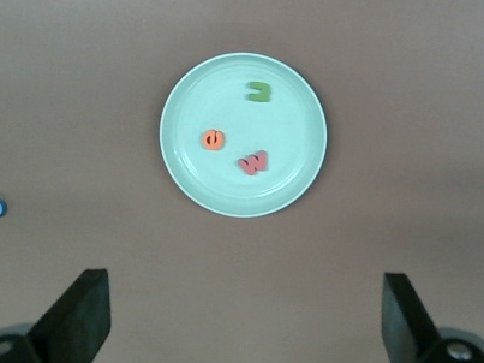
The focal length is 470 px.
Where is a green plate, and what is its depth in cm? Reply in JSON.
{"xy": [290, 119], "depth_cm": 56.9}
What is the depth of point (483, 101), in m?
0.56
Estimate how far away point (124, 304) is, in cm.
61.2
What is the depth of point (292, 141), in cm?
57.2
